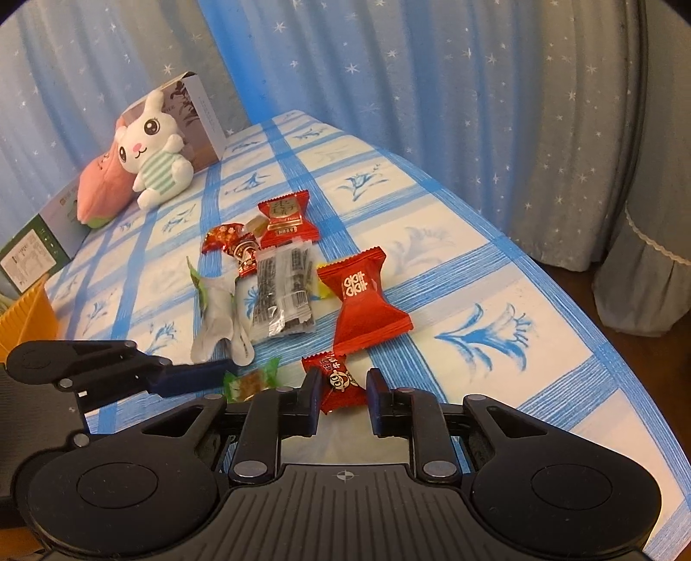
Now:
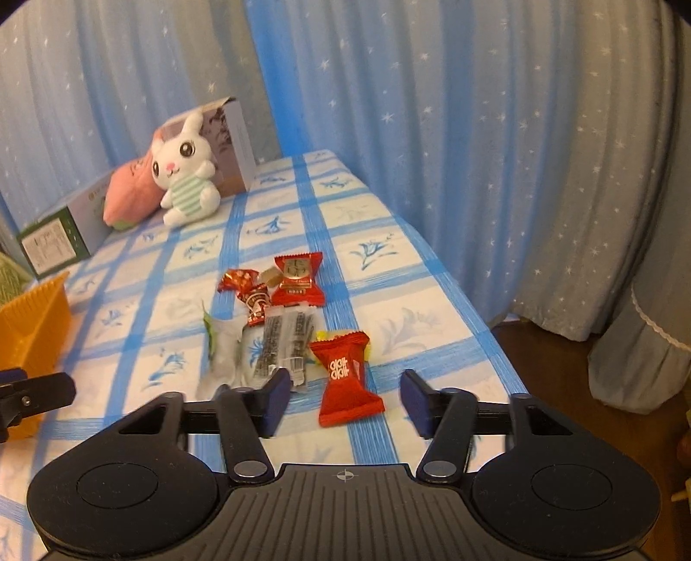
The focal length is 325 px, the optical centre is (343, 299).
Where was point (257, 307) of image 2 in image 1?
[247, 255]
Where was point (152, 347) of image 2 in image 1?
[140, 326]
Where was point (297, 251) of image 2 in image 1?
[281, 194]
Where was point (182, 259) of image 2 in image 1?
[161, 234]
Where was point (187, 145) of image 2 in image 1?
[150, 122]
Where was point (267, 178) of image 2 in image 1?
[239, 145]
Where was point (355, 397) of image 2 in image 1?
[376, 315]
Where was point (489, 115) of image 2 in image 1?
[455, 52]
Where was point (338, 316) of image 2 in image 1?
[337, 248]
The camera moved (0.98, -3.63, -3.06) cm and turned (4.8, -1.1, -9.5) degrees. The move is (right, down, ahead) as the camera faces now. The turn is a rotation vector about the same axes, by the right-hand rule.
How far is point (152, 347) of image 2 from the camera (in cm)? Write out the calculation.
In image 1: (140, 326)
Lens distortion: too large to triangulate
Depth by eye ≈ 30.6 cm
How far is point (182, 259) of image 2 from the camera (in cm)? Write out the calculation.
In image 1: (161, 234)
Lens distortion: too large to triangulate
Depth by eye ≈ 42.8 cm
